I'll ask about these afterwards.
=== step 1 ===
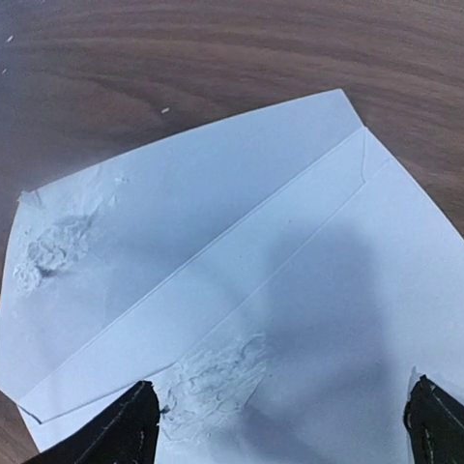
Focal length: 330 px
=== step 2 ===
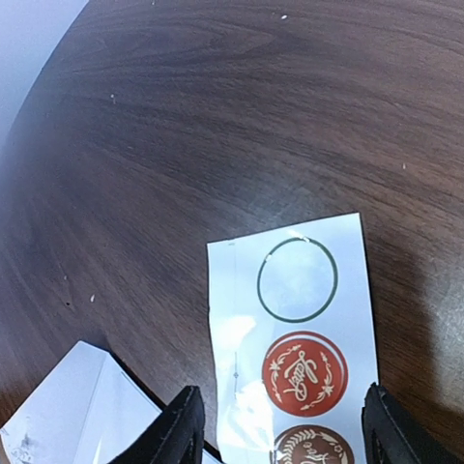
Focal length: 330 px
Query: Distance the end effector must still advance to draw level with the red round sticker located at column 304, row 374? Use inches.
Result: 0.8 inches
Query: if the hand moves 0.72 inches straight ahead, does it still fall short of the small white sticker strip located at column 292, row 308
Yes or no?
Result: yes
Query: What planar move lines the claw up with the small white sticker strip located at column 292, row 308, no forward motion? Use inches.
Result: 0.1 inches right, 0.4 inches up
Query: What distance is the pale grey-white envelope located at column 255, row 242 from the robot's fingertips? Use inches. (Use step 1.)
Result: 2.2 inches
